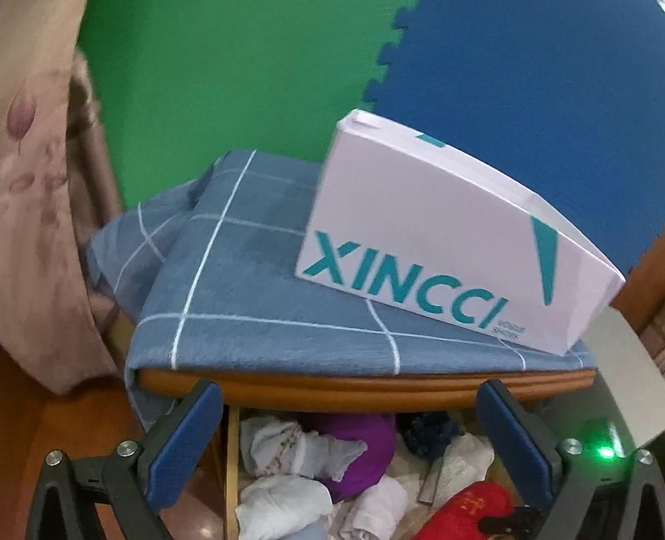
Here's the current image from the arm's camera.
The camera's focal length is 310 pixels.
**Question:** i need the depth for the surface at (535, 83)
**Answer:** approx. 401 mm

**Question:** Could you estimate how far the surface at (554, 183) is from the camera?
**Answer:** approx. 524 mm

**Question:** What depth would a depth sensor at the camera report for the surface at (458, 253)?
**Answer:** approx. 202 mm

